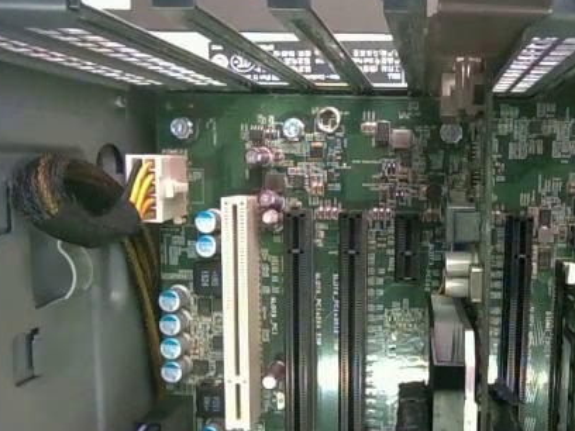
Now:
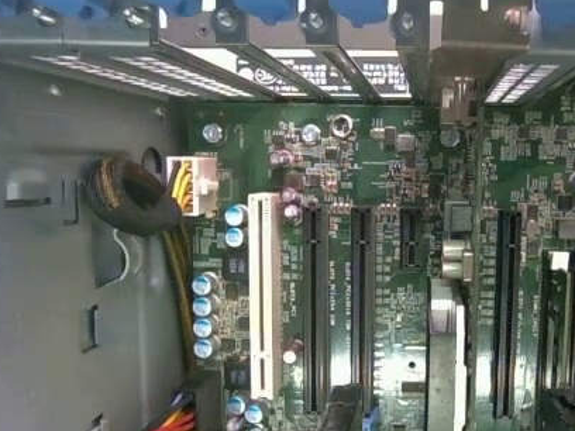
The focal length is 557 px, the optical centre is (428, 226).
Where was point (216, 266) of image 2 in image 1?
[186, 279]
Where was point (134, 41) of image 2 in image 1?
[46, 3]
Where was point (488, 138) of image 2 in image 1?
[495, 134]
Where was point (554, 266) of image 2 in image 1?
[571, 280]
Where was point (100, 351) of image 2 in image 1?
[41, 382]
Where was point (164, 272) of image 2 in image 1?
[126, 285]
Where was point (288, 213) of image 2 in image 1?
[267, 219]
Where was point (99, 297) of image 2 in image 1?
[41, 318]
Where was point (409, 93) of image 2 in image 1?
[405, 82]
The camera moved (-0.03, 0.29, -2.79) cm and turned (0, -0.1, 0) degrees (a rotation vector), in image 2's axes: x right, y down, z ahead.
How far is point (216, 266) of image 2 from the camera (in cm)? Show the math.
In image 1: (186, 279)
Lens distortion: small
With the camera's turn undone = (186, 279) rotated by (0, 0.1, 0) degrees = (187, 279)
Disparity in x = 187 - 216 = -29 px
Pixels from centre = 187 - 428 = -241 px
Depth = (focal length * move right - pixels from centre * move ahead) / disparity = (557 * (-0.03) - (-241) * (-2.79)) / (-29) = (-16.71 - 672.39) / (-29) = -689.1 / (-29) = 23.8 cm
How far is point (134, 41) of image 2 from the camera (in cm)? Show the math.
In image 1: (46, 3)
Lens distortion: too large to triangulate
Depth by eye: about 12.5 cm
